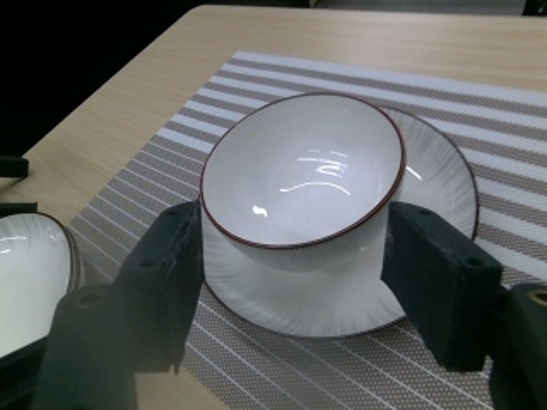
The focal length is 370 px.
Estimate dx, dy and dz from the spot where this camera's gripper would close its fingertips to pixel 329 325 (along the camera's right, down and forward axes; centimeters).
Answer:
(2.5, 5.8, 9.1)

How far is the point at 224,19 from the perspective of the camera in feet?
1.676

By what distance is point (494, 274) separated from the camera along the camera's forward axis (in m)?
0.069

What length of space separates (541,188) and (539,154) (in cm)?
2.9

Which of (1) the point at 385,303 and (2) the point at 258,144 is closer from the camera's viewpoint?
(1) the point at 385,303

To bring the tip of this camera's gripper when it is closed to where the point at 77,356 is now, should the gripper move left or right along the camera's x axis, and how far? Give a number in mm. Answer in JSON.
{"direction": "left", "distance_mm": 35}

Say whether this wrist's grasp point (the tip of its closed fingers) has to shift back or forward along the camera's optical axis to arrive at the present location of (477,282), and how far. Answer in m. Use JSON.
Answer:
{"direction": "back", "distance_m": 0.043}

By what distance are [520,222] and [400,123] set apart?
9.8 cm

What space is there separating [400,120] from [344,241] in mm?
130

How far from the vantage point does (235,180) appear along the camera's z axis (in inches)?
9.20

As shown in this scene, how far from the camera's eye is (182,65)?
0.468m

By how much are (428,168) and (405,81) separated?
120 millimetres

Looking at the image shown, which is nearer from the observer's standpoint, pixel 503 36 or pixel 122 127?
pixel 503 36

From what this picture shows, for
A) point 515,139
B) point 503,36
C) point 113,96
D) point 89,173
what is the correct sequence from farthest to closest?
point 113,96
point 89,173
point 503,36
point 515,139

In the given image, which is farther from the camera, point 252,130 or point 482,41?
point 482,41

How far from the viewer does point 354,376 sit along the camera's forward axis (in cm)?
20.2

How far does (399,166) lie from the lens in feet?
0.634

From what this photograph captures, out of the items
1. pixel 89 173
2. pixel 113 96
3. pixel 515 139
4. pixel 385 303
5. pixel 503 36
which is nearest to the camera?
pixel 385 303

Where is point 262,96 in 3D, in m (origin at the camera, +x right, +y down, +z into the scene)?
(-0.012, -0.111, 0.379)

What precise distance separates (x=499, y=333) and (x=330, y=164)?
0.179m

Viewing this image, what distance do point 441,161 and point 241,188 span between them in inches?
5.09

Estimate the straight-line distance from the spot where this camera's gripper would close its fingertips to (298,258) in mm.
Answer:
73

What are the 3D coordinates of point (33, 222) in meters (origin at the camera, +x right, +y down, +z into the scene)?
(-0.203, 0.015, 0.306)

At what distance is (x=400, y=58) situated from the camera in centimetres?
35.2

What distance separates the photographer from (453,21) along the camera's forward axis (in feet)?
1.199

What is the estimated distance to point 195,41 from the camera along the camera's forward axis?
496 millimetres

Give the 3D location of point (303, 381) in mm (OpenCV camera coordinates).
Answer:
(17, 99, 207)
